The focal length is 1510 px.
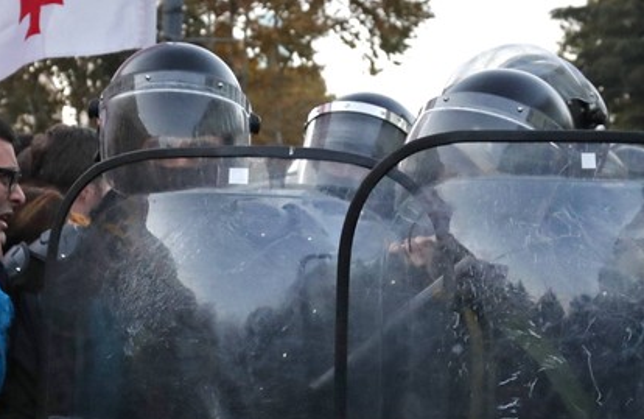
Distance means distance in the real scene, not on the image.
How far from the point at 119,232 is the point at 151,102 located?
2.88 ft

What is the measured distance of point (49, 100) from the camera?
81.8ft

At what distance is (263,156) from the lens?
237 cm

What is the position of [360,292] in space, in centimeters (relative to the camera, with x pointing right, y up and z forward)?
(6, -12, 227)

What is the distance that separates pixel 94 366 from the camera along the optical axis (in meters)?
2.42

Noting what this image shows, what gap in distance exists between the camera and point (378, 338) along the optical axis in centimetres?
227

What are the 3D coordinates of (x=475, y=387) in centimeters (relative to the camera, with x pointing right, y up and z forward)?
(23, -26, 223)

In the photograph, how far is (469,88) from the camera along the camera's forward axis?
288 cm

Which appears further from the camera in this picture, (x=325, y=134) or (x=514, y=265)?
(x=325, y=134)

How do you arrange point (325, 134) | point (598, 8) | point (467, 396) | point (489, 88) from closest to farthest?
point (467, 396) → point (489, 88) → point (325, 134) → point (598, 8)

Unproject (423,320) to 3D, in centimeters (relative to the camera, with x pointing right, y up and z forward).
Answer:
(15, -16, 225)

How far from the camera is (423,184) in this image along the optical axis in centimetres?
228

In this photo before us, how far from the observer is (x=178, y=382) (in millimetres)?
2346

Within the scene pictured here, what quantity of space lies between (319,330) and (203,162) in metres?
0.34

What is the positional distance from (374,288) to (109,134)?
4.13 ft

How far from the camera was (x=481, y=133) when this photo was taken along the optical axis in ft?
7.45

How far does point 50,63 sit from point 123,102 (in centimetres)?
2022

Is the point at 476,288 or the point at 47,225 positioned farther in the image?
the point at 47,225

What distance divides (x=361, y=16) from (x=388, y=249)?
2180 centimetres

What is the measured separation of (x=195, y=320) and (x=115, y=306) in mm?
145

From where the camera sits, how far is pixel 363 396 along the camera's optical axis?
7.40 ft

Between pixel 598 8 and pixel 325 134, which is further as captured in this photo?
pixel 598 8

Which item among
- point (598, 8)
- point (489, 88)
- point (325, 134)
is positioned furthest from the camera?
point (598, 8)
